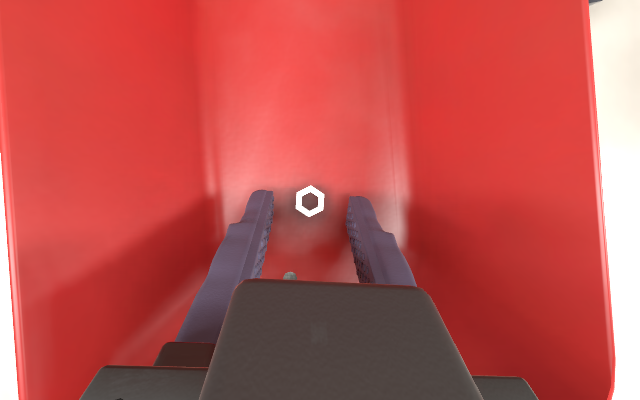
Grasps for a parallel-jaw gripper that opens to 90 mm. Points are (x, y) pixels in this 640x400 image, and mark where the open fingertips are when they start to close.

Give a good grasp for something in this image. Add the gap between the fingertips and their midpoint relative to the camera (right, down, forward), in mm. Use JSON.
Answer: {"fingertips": [[282, 203], [334, 199]], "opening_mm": 31, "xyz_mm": [-7, 1, 184]}

